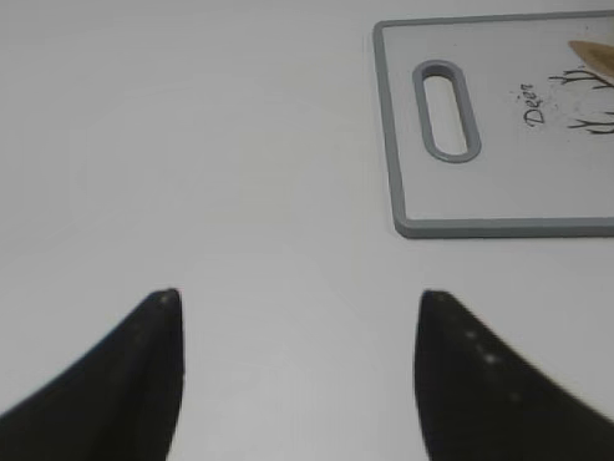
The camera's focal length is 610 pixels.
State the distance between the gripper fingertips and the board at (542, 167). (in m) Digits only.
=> 0.351
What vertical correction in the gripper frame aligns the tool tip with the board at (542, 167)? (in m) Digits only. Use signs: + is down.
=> 0.072
